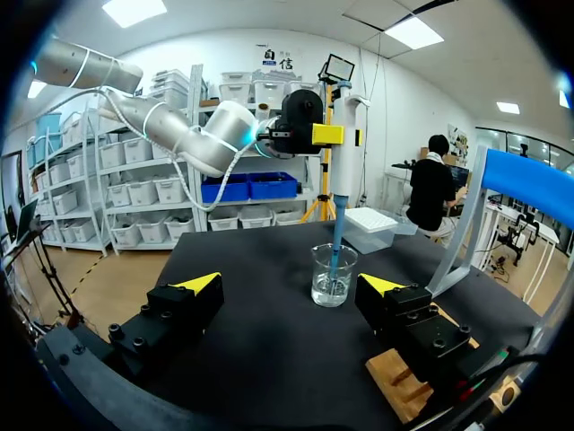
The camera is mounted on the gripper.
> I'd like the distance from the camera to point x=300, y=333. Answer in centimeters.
21.2 centimeters.
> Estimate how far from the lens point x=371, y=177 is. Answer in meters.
2.517 meters.
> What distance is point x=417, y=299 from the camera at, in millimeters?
61 millimeters.
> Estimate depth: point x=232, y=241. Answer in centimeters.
45.7 centimeters.
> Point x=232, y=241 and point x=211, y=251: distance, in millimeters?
67 millimeters.
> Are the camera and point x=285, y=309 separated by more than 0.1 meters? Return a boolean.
True
